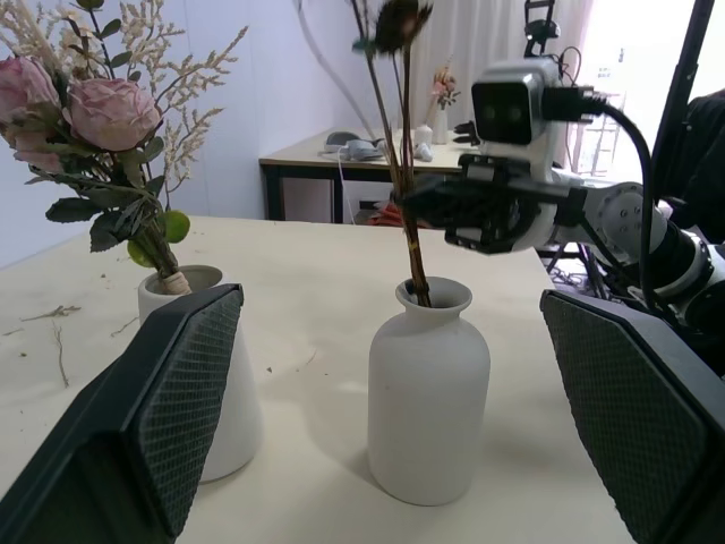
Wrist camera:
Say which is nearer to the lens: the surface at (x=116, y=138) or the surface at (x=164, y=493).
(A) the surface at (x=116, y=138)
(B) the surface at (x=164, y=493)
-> (B) the surface at (x=164, y=493)
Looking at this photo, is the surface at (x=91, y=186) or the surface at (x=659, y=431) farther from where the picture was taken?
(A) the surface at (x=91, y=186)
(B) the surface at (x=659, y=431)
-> (A) the surface at (x=91, y=186)
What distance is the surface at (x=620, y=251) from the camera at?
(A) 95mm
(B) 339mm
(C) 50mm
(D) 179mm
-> (B) 339mm
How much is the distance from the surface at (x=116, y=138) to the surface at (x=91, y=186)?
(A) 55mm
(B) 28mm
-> (B) 28mm
